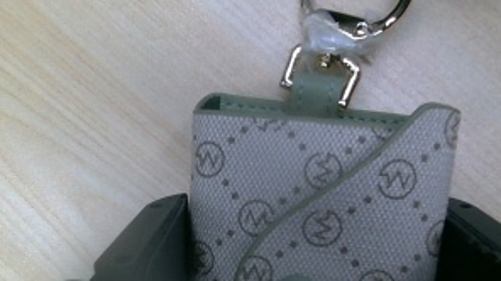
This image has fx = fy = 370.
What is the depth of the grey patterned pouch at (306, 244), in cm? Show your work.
True size ≈ 4.9 cm
Endpoints: (194, 238), (436, 253)
Size in the image = √((436 − 194)² + (253 − 238)²) = 242 px
Depth = focal length × true size / size in the image = 370 × 4.9 / 242 = 7.5 cm
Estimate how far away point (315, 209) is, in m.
0.079
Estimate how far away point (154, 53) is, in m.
0.106
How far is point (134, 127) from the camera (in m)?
0.110
